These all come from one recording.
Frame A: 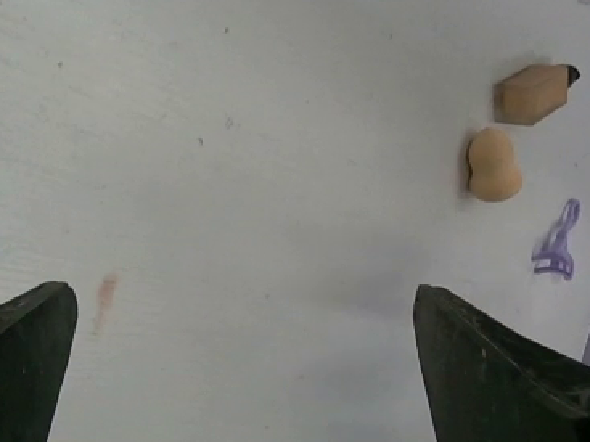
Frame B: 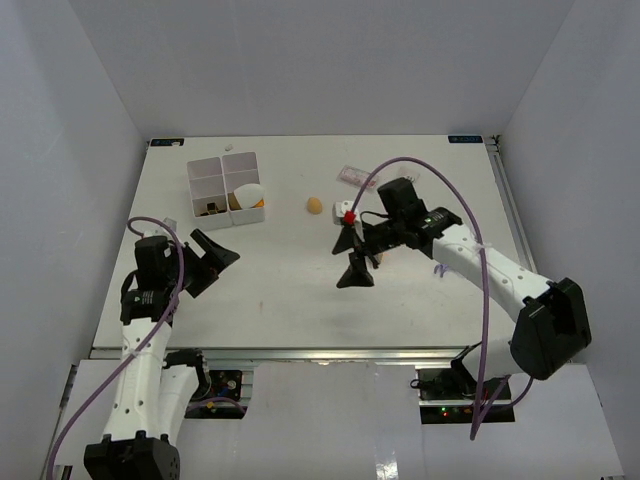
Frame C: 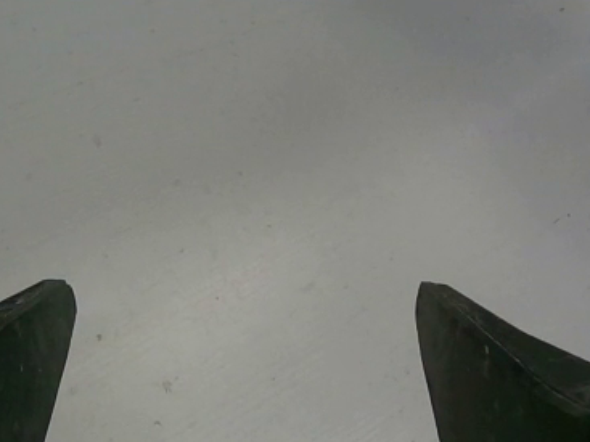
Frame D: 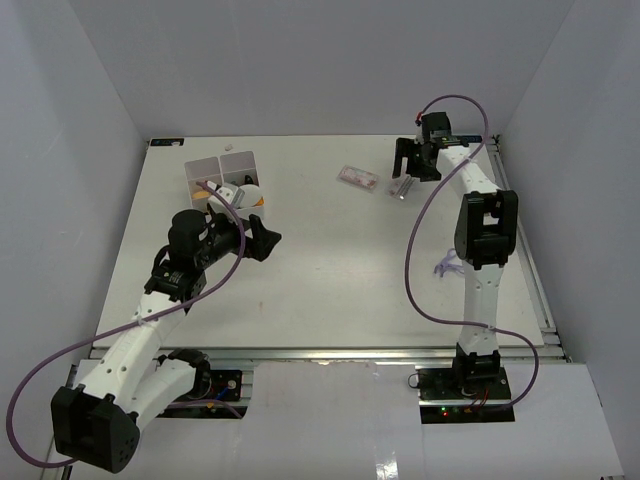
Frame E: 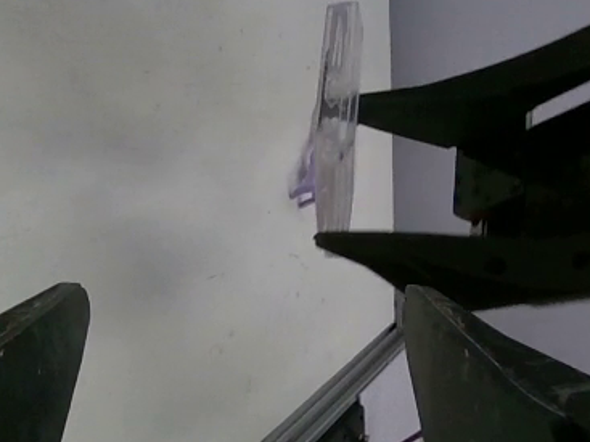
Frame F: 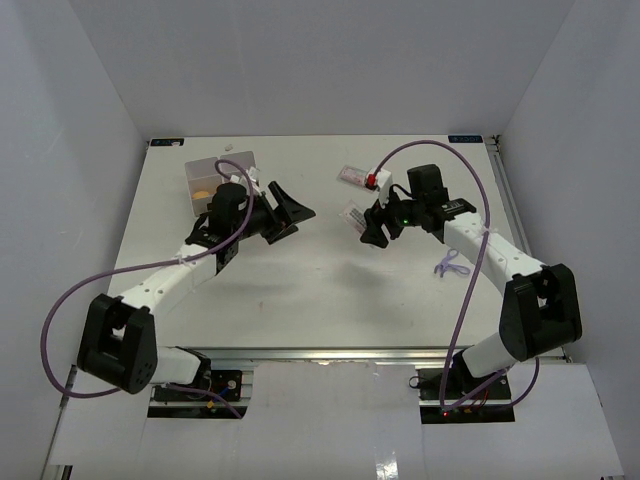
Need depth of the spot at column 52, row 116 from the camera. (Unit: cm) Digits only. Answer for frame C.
37
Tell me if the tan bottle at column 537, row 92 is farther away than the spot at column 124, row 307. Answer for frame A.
Yes
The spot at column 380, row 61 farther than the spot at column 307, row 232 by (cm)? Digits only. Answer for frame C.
7
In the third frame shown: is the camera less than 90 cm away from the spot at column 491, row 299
Yes
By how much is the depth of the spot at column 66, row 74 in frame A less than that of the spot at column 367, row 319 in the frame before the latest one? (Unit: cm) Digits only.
45
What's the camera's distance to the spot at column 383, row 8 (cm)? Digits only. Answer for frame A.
39
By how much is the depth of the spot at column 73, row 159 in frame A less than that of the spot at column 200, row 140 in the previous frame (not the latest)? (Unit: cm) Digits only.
16
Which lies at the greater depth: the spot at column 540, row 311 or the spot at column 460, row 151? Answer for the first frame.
spot at column 540, row 311
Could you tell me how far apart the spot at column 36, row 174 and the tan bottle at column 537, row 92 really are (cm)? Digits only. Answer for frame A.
39
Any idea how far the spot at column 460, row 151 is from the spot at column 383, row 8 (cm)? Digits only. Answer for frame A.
14
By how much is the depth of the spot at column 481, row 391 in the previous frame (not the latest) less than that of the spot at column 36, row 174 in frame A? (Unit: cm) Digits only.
16
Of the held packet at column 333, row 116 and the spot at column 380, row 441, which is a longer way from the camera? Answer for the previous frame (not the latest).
spot at column 380, row 441
